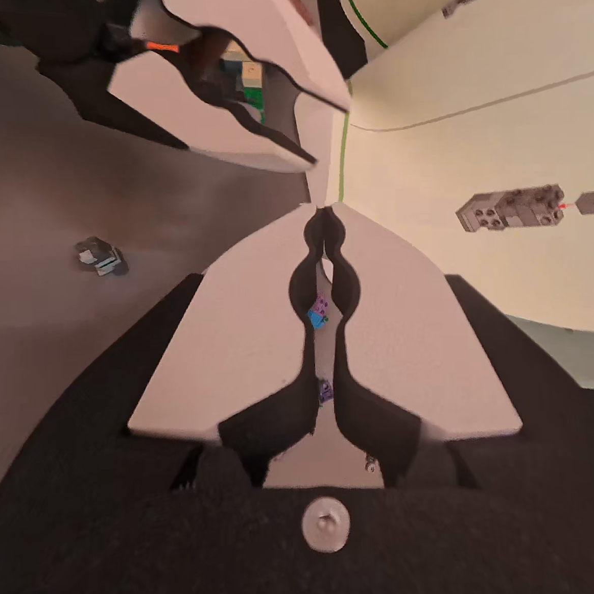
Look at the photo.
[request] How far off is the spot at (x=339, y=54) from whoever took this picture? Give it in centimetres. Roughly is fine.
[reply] It's roughly 42 centimetres from the lens.
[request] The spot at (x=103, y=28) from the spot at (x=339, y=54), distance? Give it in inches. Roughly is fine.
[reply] The distance is about 13 inches.
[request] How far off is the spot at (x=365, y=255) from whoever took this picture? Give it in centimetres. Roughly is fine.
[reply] The depth is 10 centimetres.
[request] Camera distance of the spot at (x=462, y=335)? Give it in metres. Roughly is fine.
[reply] Somewhere near 0.08 metres.
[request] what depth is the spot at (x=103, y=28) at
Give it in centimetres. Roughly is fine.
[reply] Depth: 16 centimetres.
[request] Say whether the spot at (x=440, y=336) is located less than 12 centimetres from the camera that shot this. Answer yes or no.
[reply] yes
